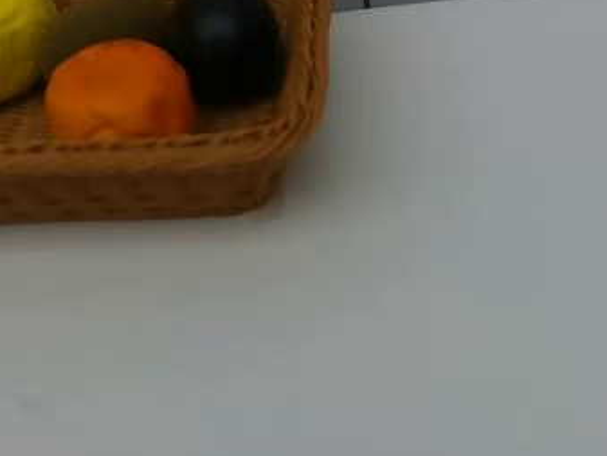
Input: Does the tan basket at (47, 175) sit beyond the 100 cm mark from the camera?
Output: no
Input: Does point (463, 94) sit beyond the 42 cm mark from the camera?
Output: yes
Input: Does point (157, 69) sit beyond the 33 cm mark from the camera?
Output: yes
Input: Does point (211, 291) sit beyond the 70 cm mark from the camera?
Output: no
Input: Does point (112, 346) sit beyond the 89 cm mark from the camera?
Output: no
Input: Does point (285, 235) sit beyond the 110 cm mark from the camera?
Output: no
